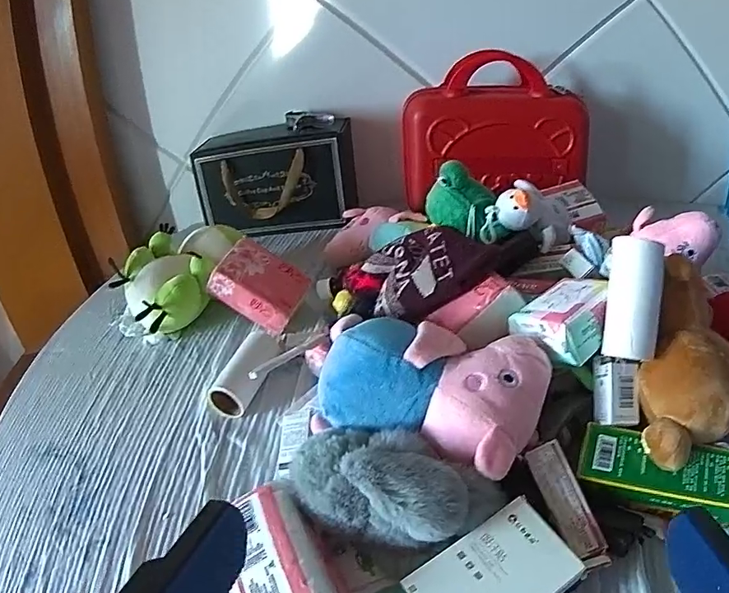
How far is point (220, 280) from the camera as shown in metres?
0.60

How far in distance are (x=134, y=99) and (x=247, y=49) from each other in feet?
0.79

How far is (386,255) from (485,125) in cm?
35.4

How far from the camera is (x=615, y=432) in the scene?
0.36 m

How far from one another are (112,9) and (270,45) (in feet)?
1.10

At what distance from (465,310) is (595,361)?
0.12m

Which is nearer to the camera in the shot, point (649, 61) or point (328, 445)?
point (328, 445)

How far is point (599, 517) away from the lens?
1.090 feet

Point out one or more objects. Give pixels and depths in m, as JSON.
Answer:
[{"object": "brown plush bear", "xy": [693, 380], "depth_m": 0.330}, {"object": "white-and-green carton", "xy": [485, 585], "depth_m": 0.285}]

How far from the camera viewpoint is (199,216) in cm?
98.8

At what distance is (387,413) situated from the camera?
0.37m

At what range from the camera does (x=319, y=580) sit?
291 millimetres

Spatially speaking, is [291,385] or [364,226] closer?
[291,385]

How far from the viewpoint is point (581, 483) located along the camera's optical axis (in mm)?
343

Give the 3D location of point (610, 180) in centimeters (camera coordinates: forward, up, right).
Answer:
(92.6, 25.0, 48.9)

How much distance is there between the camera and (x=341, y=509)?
0.32 m

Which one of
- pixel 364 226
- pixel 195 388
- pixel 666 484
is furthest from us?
pixel 364 226

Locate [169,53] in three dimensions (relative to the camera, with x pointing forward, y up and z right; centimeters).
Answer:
(81.3, 45.4, -37.4)
